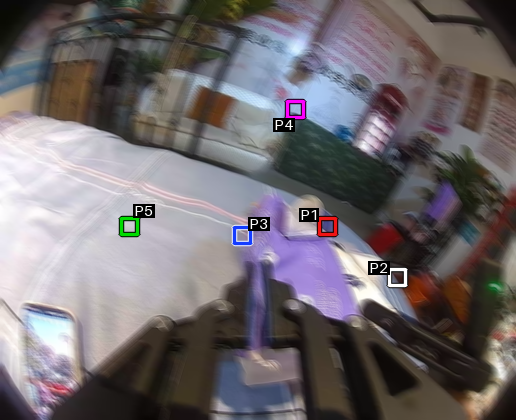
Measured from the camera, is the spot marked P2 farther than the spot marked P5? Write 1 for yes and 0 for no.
1
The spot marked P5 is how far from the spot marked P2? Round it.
about 213 centimeters
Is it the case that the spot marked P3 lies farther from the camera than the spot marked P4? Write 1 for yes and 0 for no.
0
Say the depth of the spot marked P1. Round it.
about 37 centimeters
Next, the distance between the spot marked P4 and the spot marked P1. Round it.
about 245 centimeters
